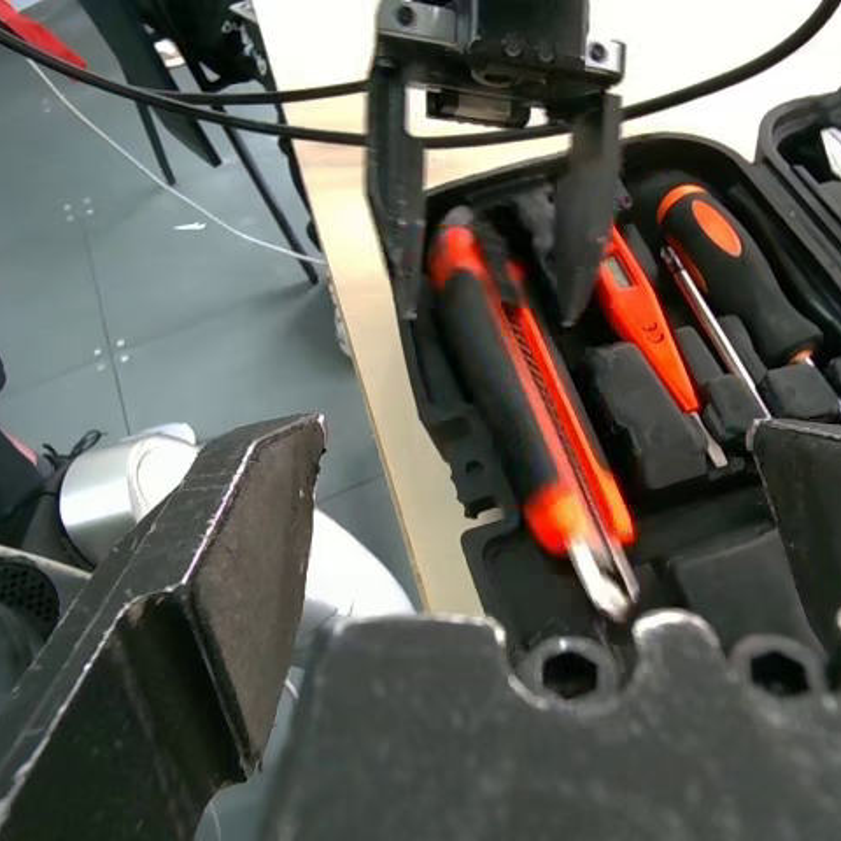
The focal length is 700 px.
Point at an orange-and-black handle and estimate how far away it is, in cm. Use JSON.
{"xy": [724, 261], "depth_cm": 23.7}
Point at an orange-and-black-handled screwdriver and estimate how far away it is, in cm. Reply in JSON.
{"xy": [514, 375], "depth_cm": 20.4}
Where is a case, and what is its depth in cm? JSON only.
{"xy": [708, 552], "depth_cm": 18.4}
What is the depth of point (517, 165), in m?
0.260
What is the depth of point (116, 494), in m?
0.346
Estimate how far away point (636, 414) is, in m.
0.205
